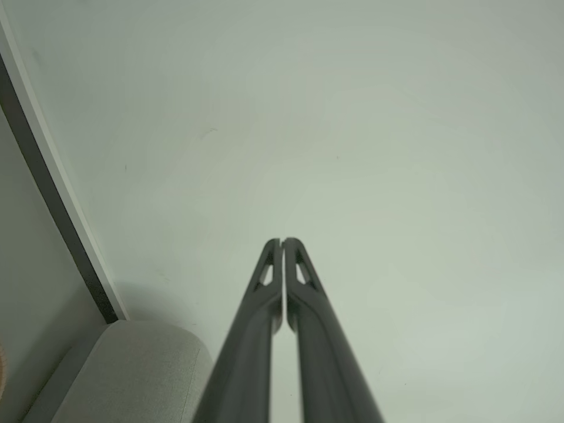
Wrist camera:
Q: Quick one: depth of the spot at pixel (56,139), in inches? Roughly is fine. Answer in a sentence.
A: Measured from the camera, the spot at pixel (56,139) is 21 inches away.
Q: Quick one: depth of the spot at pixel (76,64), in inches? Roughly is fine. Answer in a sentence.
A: Measured from the camera, the spot at pixel (76,64) is 18 inches away.
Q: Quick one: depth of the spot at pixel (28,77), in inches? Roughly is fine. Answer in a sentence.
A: Measured from the camera, the spot at pixel (28,77) is 19 inches away.
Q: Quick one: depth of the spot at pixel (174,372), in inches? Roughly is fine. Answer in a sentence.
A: Measured from the camera, the spot at pixel (174,372) is 22 inches away.
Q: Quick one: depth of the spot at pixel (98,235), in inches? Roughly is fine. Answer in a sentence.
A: Measured from the camera, the spot at pixel (98,235) is 26 inches away.
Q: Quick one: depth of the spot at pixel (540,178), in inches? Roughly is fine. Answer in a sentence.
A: Measured from the camera, the spot at pixel (540,178) is 23 inches away.
